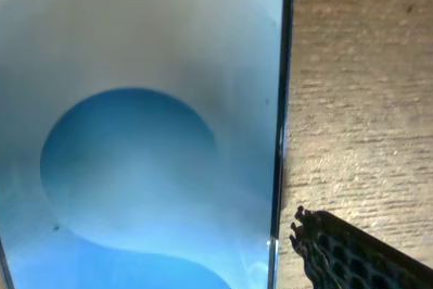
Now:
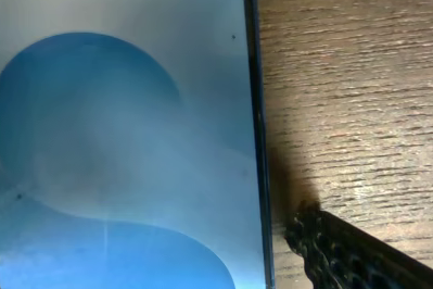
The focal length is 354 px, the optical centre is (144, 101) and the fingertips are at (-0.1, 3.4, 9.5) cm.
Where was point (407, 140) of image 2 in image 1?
[415, 178]
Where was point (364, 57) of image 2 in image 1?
[387, 110]
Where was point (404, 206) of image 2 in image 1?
[408, 233]
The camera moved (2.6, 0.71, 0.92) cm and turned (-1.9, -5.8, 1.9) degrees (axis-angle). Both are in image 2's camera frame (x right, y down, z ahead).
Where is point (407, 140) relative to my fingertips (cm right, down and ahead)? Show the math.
In image 1: (415, 178)
Lens distortion: small
Without the rotation = (415, 178) rotated by (1.9, 5.8, -1.9) degrees = (477, 162)
Disparity in x = 477 - 407 = 70 px
Pixels from centre = 477 - 144 = 333 px
Depth = (focal length · move right - pixels from centre · move ahead) / disparity = (354 · 2.6 - 333 · 0.92) / 70 = (920.4 - 306.36) / 70 = 614.04 / 70 = 8.8 cm
Right of the camera = (x - centre x) · depth / focal length = (407 - 144) · 8.8 / 354 = 6.5 cm
Down from the camera = (y - centre y) · depth / focal length = (140 - 101) · 8.8 / 354 = 1.0 cm
Offset = (right, down, depth) - fingertips = (6.5, 1.0, 8.8) - (-0.1, 3.4, 9.5) = (6.6, -2.4, -0.7) cm
Between the fingers? no
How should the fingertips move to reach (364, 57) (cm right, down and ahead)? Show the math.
In image 1: (387, 110)
Lens distortion: small
Without the rotation = (387, 110) rotated by (1.9, 5.8, -1.9) degrees = (444, 89)
Disparity in x = 444 - 364 = 80 px
Pixels from centre = 444 - 144 = 300 px
Depth = (focal length · move right - pixels from centre · move ahead) / disparity = (354 · 2.6 - 300 · 0.92) / 80 = (920.4 - 276) / 80 = 644.4 / 80 = 8.1 cm
Right of the camera = (x - centre x) · depth / focal length = (364 - 144) · 8.1 / 354 = 5.0 cm
Down from the camera = (y - centre y) · depth / focal length = (57 - 101) · 8.1 / 354 = -1.0 cm
Offset = (right, down, depth) - fingertips = (5.0, -1.0, 8.1) - (-0.1, 3.4, 9.5) = (5.1, -4.4, -1.4) cm
Between the fingers? no
